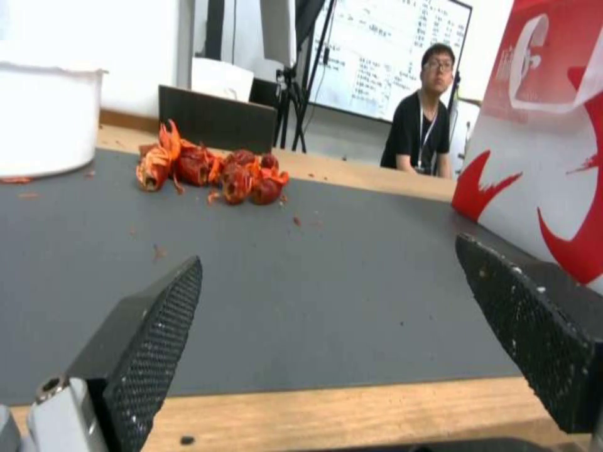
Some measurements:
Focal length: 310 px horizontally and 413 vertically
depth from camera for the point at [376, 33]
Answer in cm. 254 cm
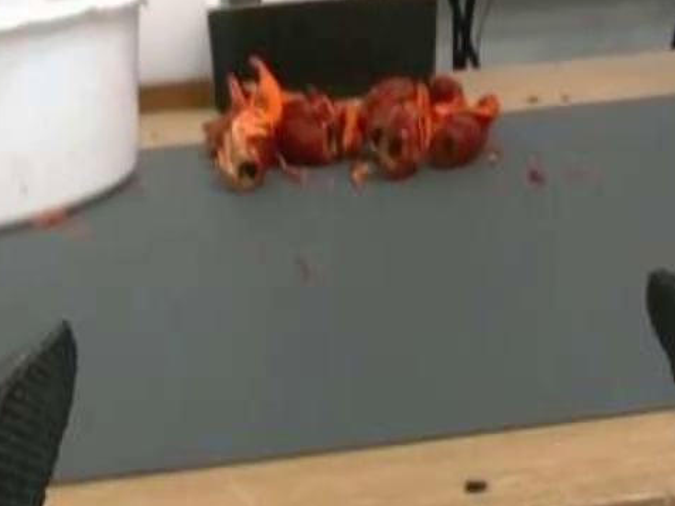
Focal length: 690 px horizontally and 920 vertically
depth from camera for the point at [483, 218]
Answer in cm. 36 cm
